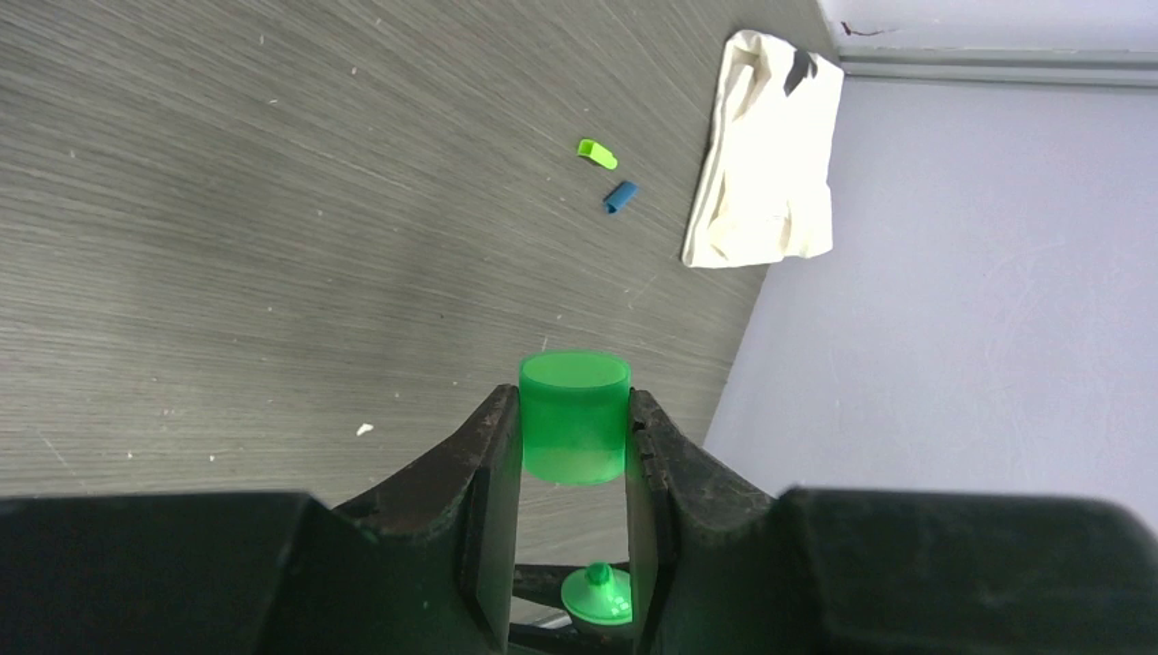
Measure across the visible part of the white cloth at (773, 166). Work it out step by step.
Actual size ≈ 22.0 cm
Opposite edges: (753, 264), (797, 56)
Apparent size = √((797 - 753)² + (264 - 56)²) = 213 px
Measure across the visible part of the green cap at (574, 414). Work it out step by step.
Actual size ≈ 3.1 cm
Opposite edges: (574, 351), (574, 483)
Apparent size = 483 - 351 = 132 px
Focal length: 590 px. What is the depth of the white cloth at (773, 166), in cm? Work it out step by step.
Depth = focal length · actual size / apparent size = 590 · 22.0 / 213 = 60.9 cm
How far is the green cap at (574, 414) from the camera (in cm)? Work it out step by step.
Depth = focal length · actual size / apparent size = 590 · 3.1 / 132 = 13.9 cm
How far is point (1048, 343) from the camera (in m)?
0.61
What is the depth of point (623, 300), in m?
0.52
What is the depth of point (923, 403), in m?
0.67
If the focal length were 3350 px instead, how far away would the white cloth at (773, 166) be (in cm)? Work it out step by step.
Depth = focal length · actual size / apparent size = 3350 · 22.0 / 213 = 346.0 cm
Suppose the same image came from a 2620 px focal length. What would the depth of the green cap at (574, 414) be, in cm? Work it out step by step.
Depth = focal length · actual size / apparent size = 2620 · 3.1 / 132 = 61.5 cm
